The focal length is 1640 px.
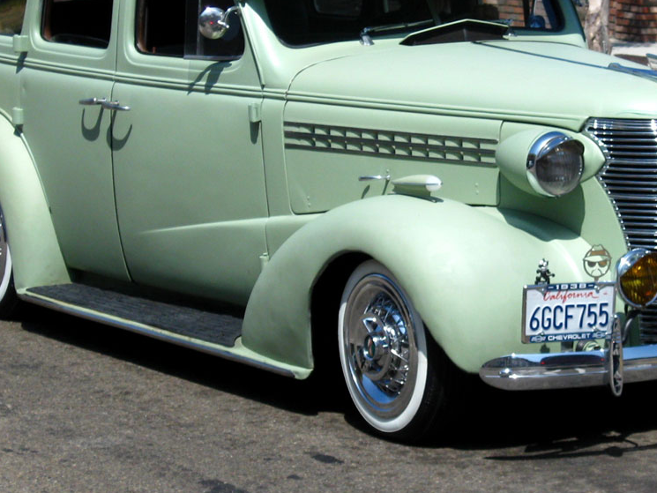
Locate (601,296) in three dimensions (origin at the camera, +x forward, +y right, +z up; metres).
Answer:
(5.31, 0.88, -0.16)

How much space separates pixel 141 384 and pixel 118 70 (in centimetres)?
133

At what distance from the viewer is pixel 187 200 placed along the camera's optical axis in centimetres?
654

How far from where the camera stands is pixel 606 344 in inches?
205

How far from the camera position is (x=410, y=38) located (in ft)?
21.1

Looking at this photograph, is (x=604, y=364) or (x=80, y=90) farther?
(x=80, y=90)

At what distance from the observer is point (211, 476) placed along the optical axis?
5.32m

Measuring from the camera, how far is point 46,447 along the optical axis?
5654 mm

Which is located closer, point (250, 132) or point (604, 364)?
point (604, 364)

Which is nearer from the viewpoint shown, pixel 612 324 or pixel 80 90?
pixel 612 324

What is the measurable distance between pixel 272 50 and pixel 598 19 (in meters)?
12.7

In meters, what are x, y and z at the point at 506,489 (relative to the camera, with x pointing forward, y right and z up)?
(5.17, 0.56, -0.76)

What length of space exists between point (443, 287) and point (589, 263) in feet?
1.76

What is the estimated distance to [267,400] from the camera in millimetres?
6209

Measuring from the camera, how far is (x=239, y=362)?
6.56 m

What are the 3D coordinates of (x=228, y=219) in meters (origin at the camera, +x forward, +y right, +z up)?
(6.41, -0.39, 0.11)

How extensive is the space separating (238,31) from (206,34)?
0.15 m

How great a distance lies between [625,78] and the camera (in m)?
5.67

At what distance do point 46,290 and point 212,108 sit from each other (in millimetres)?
1221

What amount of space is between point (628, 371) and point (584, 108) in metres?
0.91

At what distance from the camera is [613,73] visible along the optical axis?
577 centimetres
